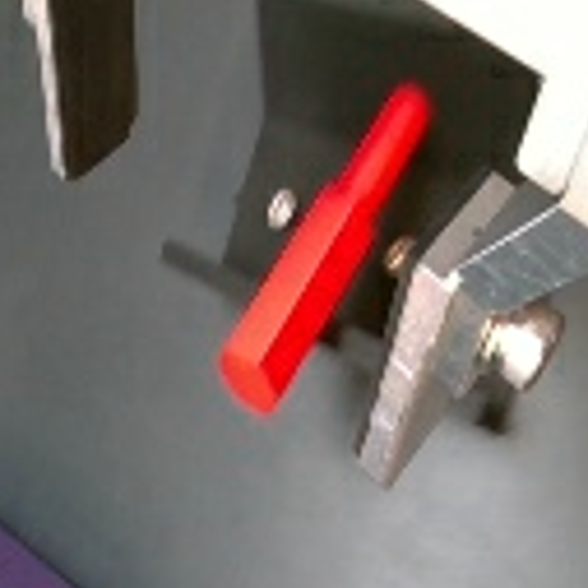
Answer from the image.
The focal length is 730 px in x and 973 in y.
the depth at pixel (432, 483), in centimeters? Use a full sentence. The camera sees pixel (432, 483) at a depth of 26.7 centimeters.
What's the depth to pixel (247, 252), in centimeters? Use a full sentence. Measured from the camera, pixel (247, 252) is 30.2 centimeters away.
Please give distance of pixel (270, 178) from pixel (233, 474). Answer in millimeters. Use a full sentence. As the crow flies, pixel (270, 178) to pixel (233, 474) is 92 millimeters.
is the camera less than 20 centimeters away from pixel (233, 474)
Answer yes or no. No.
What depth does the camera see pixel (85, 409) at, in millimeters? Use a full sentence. The z-distance from the camera to pixel (85, 409) is 330 millimeters.
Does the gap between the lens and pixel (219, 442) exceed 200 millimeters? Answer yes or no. Yes.
